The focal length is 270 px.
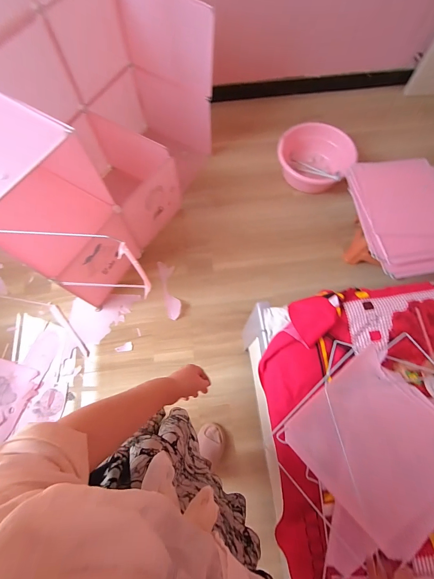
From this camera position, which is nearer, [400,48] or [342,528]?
[342,528]

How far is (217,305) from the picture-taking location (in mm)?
1335

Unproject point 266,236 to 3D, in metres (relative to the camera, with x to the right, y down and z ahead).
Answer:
(0.302, -0.319, 1.662)

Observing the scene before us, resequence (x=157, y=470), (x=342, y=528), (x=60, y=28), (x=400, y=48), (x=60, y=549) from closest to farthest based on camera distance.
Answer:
(x=60, y=549), (x=157, y=470), (x=342, y=528), (x=60, y=28), (x=400, y=48)

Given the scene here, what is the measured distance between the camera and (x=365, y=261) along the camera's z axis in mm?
1380

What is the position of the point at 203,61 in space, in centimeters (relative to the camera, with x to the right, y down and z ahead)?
(-6.1, -102.8, 123.9)

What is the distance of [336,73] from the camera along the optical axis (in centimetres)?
193.1

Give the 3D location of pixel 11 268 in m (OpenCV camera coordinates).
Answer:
(-1.056, -0.109, 1.410)

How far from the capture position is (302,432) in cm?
69.8

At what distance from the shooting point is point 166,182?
1288mm

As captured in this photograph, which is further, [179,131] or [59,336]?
[179,131]

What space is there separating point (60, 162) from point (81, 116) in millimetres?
664

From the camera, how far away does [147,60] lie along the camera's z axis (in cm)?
136.0

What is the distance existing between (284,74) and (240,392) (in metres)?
2.25

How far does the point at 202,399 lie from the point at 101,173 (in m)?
1.40

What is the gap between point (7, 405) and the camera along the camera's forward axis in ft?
4.01

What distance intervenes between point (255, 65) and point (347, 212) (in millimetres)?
1479

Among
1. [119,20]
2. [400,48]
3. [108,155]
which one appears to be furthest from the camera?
[400,48]

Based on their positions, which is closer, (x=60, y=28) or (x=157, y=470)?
(x=157, y=470)

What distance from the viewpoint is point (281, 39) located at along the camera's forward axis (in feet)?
6.35

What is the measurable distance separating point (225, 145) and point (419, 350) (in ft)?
4.95

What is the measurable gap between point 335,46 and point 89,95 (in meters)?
1.69

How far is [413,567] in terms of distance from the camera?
60.4 cm
